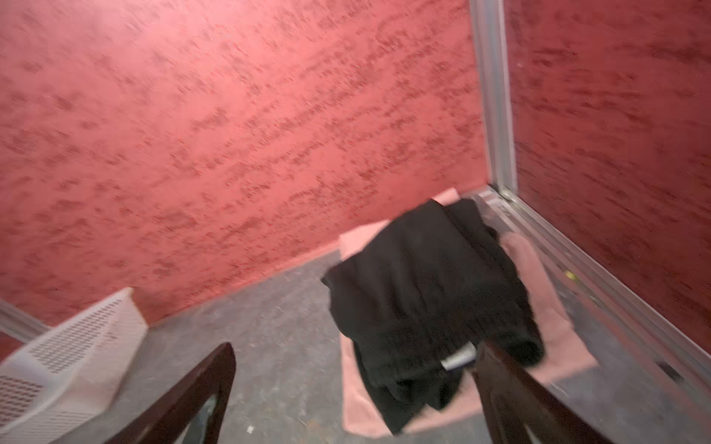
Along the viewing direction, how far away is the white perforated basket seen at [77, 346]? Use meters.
0.624 meters
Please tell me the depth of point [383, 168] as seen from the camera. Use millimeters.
498 millimeters
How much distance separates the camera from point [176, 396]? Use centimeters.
6.8 centimeters
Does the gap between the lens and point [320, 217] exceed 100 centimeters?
No
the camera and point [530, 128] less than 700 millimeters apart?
Yes
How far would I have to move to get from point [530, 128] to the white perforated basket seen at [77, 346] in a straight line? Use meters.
1.086 meters
